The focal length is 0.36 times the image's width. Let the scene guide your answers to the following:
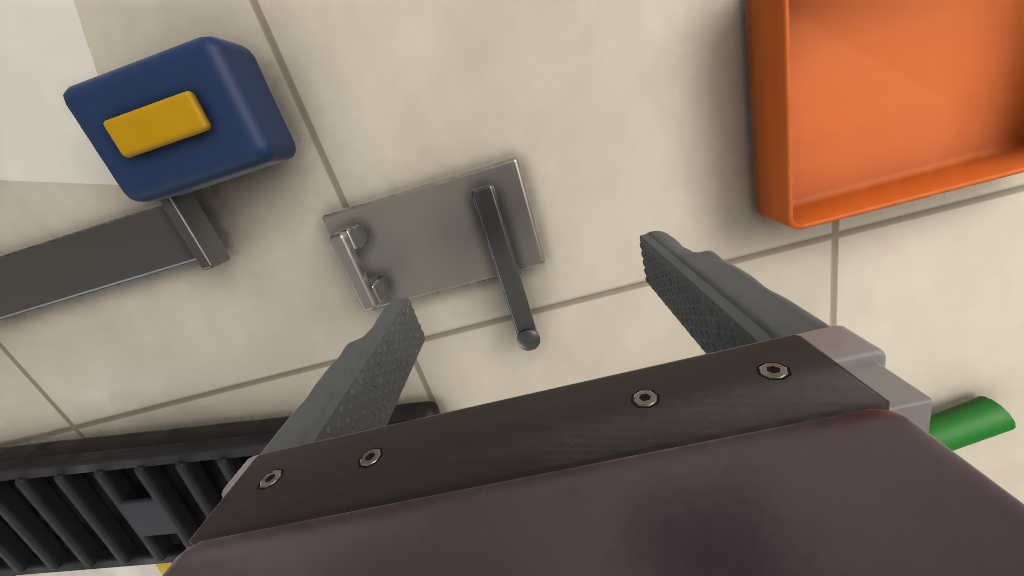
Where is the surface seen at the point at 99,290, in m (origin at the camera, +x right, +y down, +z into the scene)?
(-0.285, 0.002, 0.269)

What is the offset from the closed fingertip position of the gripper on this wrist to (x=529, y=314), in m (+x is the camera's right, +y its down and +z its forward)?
(0.005, 0.017, 0.072)

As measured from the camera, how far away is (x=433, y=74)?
22.2 cm

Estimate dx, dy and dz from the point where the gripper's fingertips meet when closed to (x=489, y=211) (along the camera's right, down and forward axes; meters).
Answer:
(-0.020, -0.046, 0.046)

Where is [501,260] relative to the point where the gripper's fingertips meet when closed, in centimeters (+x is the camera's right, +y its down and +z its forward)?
(-1.3, -1.8, 5.8)

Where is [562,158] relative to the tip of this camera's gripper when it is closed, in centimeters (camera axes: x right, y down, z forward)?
(2.4, -8.0, 5.2)

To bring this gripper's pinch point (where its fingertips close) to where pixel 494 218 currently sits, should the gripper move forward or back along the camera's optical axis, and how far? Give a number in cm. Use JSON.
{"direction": "forward", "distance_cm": 4.8}

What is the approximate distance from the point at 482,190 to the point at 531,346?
0.350 ft

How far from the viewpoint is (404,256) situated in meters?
0.254

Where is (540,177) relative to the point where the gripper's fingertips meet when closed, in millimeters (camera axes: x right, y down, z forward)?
(11, -70, 57)

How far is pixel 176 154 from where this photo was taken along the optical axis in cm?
19.9

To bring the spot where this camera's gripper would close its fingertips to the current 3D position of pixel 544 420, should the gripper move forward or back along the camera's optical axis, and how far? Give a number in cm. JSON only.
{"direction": "back", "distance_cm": 11.8}

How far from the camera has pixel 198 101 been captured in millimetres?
188

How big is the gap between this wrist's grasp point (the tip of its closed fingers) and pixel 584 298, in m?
0.098

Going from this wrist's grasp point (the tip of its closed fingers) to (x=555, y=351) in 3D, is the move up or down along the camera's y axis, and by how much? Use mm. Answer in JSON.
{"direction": "down", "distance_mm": 46}

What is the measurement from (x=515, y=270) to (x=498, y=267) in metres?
0.011

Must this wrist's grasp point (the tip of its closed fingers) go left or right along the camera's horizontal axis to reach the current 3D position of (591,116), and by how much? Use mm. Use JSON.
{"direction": "right", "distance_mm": 40}

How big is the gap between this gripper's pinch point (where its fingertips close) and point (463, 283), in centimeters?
8.5

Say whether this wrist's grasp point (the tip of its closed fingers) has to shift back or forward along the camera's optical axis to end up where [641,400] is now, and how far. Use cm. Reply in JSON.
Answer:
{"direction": "back", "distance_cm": 12.1}
